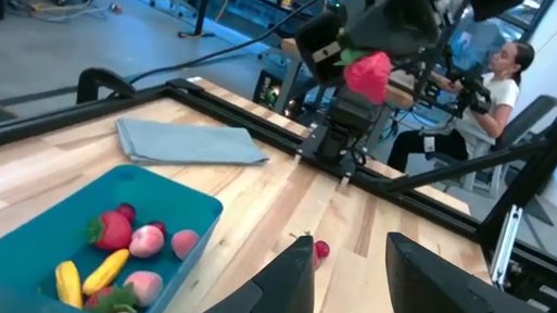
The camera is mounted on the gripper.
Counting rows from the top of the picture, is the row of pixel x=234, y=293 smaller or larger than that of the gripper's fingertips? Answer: Larger.
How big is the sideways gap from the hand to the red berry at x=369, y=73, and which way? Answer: Right by 25 millimeters.
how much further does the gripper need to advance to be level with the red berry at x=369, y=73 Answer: 147 millimeters.
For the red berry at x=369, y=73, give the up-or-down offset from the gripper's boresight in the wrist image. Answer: Up by 47 millimeters.
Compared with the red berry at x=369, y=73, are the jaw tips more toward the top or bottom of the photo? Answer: Bottom.
